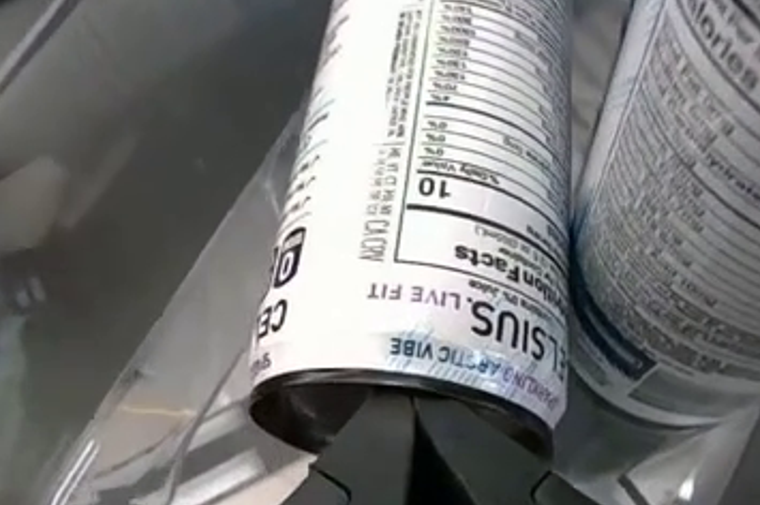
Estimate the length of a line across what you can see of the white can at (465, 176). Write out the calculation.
Real span ≈ 4.6 cm
Edge pixels: (294, 174), (568, 178)
Span in the image = √((568 - 294)² + (178 - 174)²) = 274 px
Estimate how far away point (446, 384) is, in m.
0.09
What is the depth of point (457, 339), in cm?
9.5
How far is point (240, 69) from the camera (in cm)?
23.3
